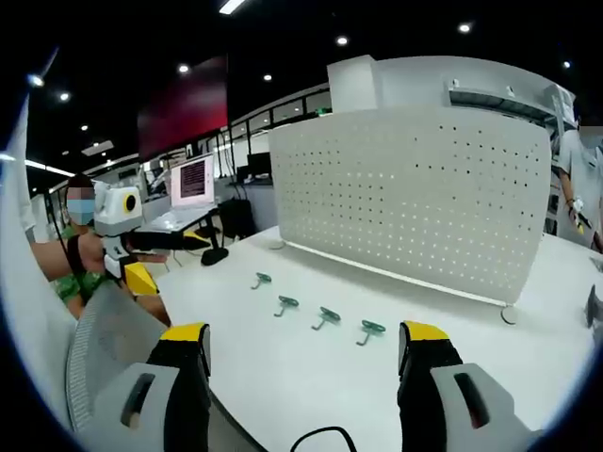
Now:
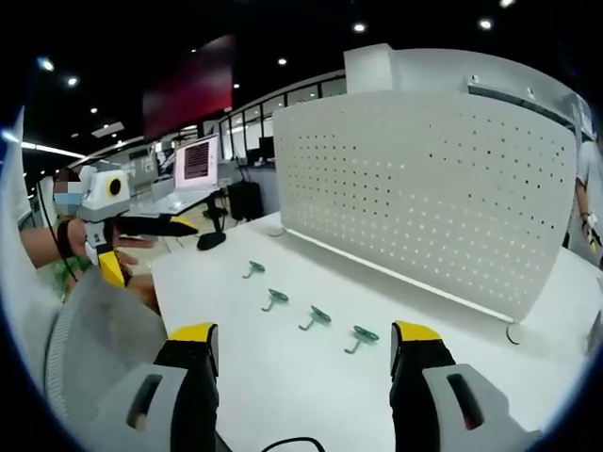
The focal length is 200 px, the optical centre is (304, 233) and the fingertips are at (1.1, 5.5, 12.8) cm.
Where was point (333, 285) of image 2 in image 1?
[337, 289]
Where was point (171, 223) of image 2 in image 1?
[185, 237]
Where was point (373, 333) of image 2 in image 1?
[380, 325]
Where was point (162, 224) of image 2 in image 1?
[176, 239]
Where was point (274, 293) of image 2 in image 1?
[284, 299]
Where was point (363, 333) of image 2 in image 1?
[370, 326]
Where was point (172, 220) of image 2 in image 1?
[186, 235]
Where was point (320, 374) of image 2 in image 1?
[336, 367]
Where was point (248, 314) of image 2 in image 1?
[261, 320]
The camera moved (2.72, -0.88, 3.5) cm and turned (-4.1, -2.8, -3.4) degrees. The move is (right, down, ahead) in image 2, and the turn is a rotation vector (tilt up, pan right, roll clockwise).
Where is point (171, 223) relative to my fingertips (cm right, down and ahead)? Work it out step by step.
In image 1: (185, 237)
Lens distortion: too large to triangulate
Estimated depth ≈ 24.8 cm
Right of the camera ≈ -19.6 cm
Down from the camera ≈ -1.4 cm
From the fingertips = (right, down, depth) - fingertips = (-19.6, -1.4, 24.8) - (1.1, 5.5, 12.8) = (-20.7, -6.9, 12.0) cm
Between the fingers? no
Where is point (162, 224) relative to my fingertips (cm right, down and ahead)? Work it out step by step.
In image 1: (176, 239)
Lens distortion: too large to triangulate
Estimated depth ≈ 24.2 cm
Right of the camera ≈ -21.1 cm
Down from the camera ≈ -1.3 cm
From the fingertips = (right, down, depth) - fingertips = (-21.1, -1.3, 24.2) - (1.1, 5.5, 12.8) = (-22.2, -6.8, 11.4) cm
Between the fingers? no
